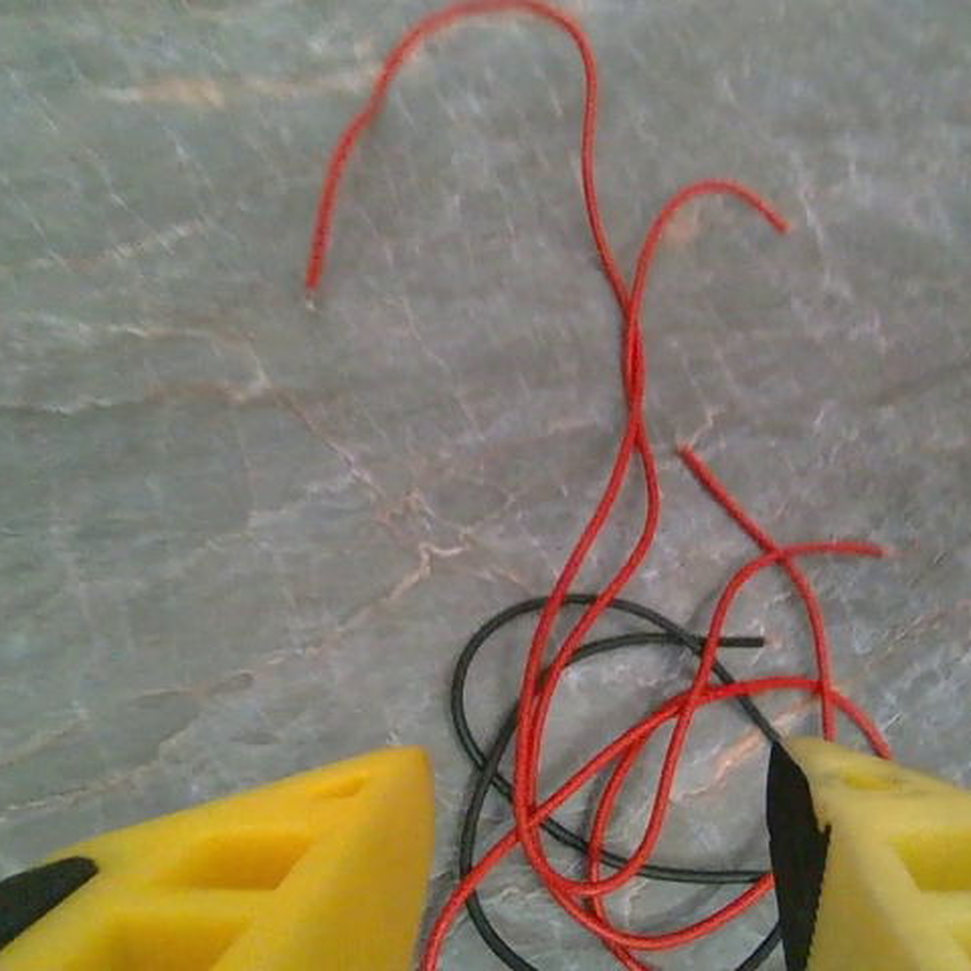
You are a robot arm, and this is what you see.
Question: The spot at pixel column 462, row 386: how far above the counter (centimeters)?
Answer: 0.0

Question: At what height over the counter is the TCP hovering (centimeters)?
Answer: 12.3

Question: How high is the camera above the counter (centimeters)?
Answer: 21.7

